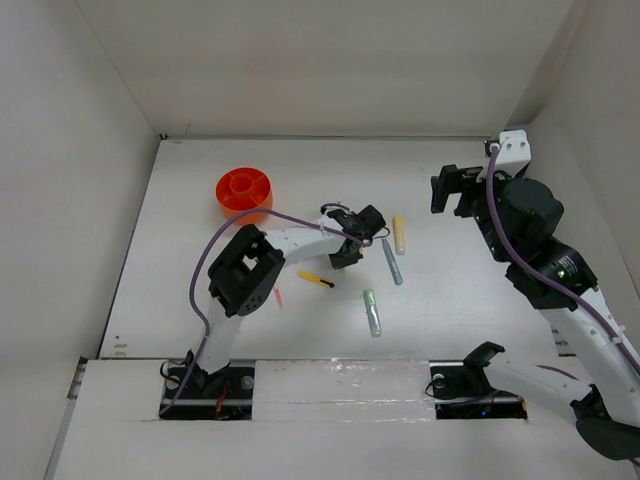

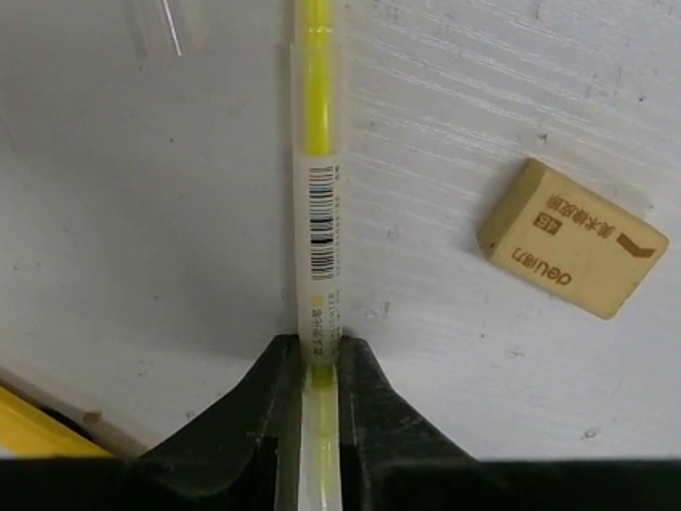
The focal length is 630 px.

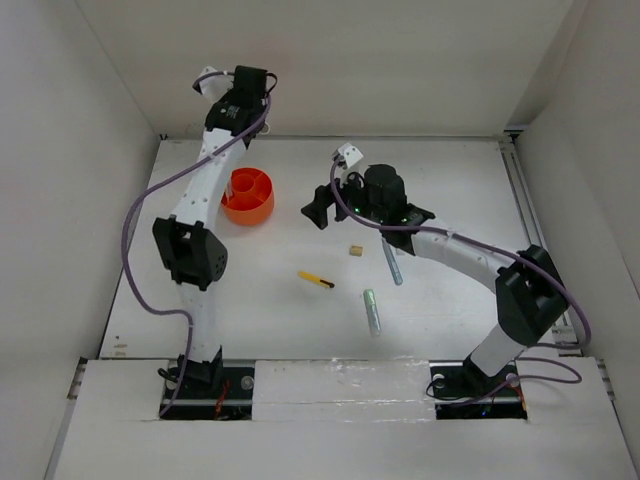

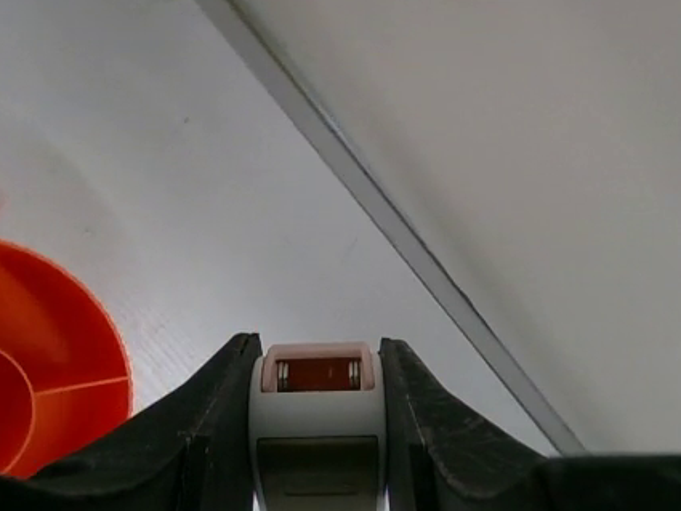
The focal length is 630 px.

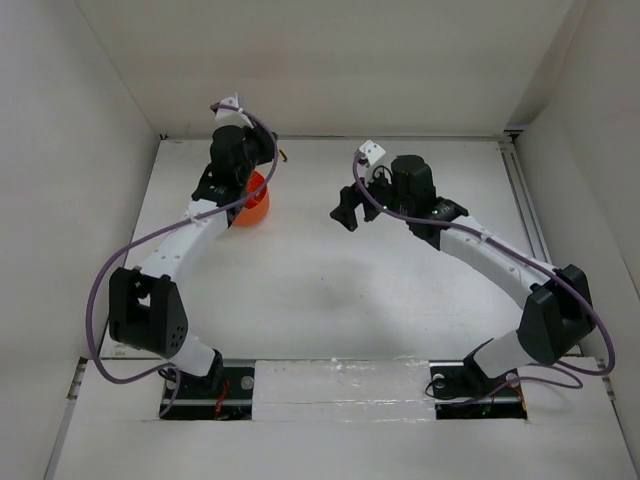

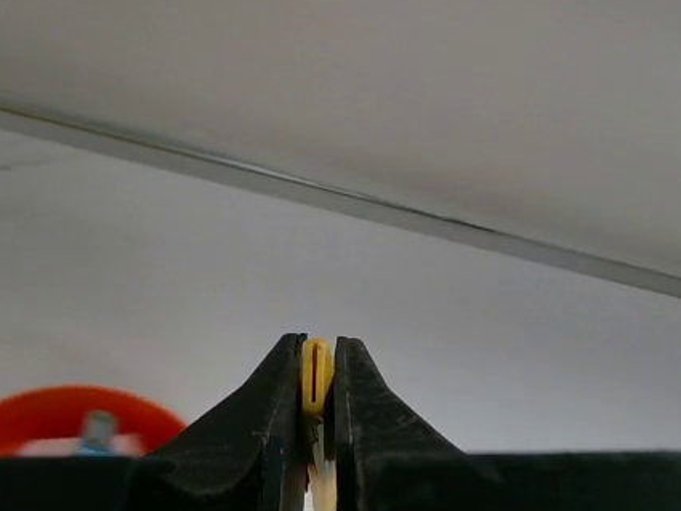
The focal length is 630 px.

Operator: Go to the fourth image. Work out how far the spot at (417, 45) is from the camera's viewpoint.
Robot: 0.372 m
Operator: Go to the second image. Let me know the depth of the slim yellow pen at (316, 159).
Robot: 0.126 m
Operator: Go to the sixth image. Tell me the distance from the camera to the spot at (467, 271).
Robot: 0.514 m
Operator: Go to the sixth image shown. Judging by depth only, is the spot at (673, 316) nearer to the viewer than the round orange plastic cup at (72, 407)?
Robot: No
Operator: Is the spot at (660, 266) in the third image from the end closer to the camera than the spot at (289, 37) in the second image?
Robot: No
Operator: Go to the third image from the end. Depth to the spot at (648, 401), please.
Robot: 0.472 m
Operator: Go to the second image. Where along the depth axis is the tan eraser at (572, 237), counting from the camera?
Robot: 0.128 m
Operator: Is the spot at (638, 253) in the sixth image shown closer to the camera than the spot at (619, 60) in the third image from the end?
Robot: No
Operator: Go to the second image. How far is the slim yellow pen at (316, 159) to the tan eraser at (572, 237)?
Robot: 0.055 m
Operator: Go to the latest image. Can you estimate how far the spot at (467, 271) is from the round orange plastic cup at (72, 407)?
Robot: 0.325 m
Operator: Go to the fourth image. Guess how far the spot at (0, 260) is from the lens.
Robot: 0.281 m
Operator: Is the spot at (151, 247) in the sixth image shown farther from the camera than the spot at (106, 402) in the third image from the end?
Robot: Yes
